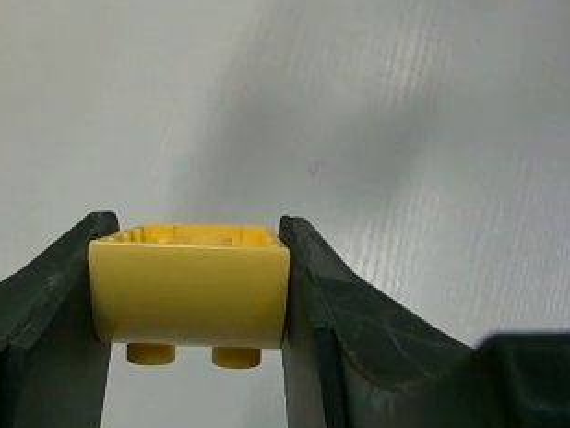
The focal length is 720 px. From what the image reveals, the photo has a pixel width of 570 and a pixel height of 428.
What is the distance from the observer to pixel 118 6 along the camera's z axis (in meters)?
0.396

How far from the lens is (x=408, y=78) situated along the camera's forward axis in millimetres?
364

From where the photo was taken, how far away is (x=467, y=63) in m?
0.363

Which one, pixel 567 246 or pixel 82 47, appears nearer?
pixel 567 246

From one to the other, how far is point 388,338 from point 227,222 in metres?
0.270

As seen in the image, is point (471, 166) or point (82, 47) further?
point (82, 47)

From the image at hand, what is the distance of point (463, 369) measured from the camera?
0.042 meters

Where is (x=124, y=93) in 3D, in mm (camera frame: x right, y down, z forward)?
(-86, -65, 379)

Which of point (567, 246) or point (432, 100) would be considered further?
point (432, 100)

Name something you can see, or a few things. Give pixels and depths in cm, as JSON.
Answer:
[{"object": "yellow brick", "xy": [190, 286], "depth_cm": 11.3}]

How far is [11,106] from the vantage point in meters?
0.384

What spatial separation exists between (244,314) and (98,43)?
1.022 feet

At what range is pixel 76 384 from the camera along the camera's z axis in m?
0.108

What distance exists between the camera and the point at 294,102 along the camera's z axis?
0.367m

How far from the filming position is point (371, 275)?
33.9cm

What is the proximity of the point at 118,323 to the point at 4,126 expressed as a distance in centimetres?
30.1

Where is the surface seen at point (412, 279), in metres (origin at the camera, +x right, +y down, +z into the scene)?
(0.057, 0.029, 0.336)
